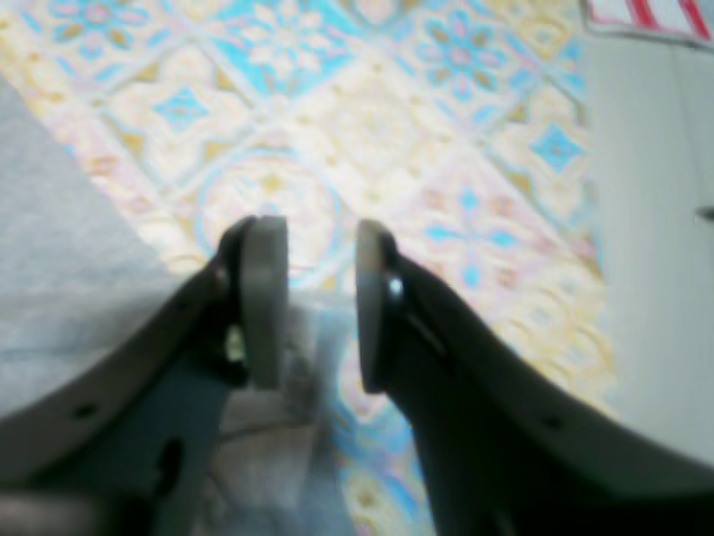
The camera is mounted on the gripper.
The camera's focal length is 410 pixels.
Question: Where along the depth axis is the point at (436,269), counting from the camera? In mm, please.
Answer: 244 millimeters

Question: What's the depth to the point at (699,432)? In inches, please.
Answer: 10 inches

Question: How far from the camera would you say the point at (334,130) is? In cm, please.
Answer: 26 centimeters

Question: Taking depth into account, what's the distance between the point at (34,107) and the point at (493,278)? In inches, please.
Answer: 12 inches

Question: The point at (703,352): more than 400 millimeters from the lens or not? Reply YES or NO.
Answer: NO

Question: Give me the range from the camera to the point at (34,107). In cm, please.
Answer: 23 centimeters

